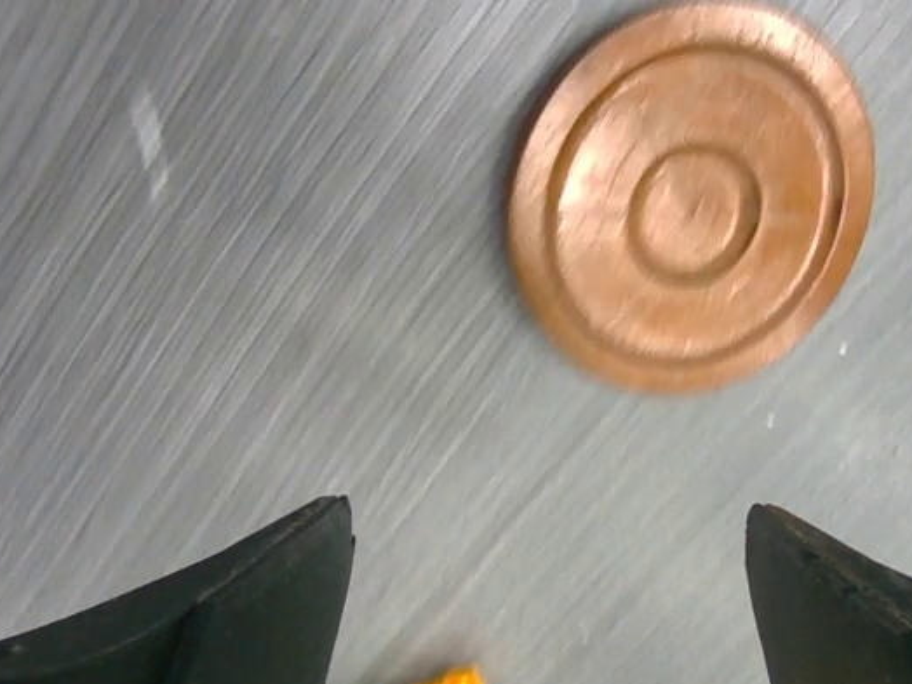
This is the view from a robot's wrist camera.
TCP lateral offset to the ringed coaster seen at (690, 204) (millimeters; count right as positive):
+40
remaining TCP advance to the ringed coaster seen at (690, 204) (millimeters):
101
